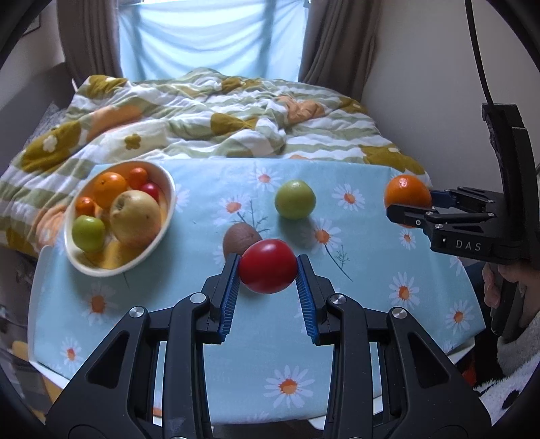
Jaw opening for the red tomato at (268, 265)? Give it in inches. Close to 1.3 in.
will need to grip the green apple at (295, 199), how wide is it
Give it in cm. The green apple at (295, 199): about 5.6 cm.
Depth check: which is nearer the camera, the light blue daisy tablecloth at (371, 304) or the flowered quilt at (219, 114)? The light blue daisy tablecloth is the nearer one.
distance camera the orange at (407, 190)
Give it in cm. 17.3 cm, roughly.
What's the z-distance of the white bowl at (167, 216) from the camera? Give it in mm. 239 mm.
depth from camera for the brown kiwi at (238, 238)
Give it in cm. The brown kiwi at (238, 238) sits about 23.3 cm away.
